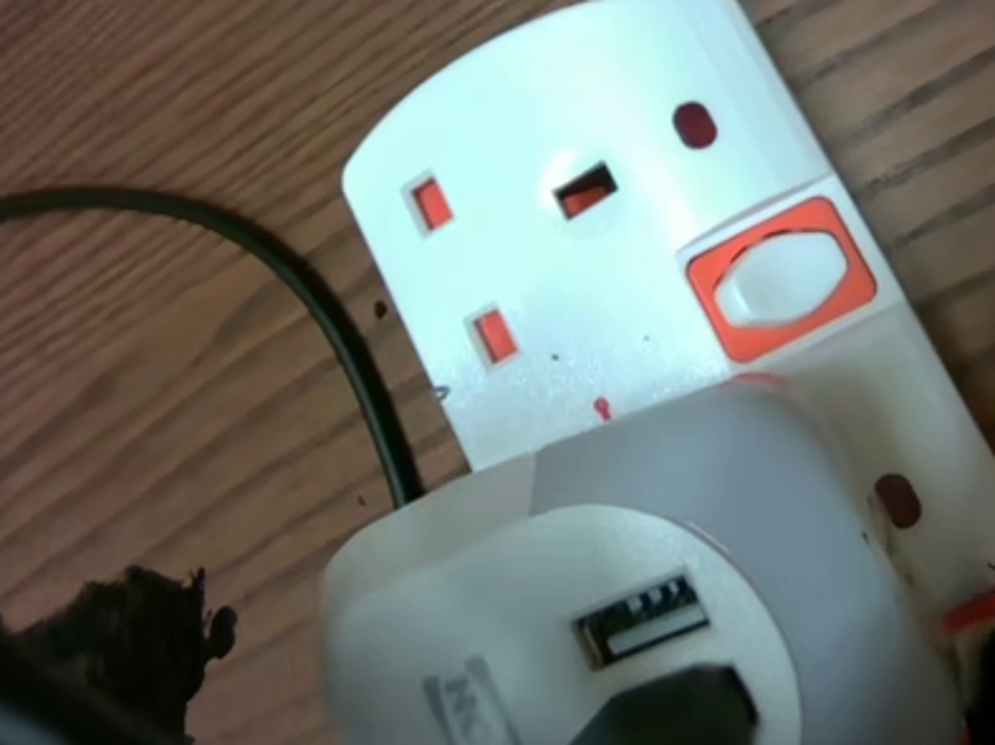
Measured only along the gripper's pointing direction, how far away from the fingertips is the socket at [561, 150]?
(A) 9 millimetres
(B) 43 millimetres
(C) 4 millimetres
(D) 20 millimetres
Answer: (B)
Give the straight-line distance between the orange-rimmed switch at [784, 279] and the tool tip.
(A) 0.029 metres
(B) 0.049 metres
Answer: (B)
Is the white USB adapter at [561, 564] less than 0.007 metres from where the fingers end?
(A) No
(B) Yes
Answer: (A)
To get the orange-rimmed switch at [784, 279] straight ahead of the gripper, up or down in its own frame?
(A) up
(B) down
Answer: (A)
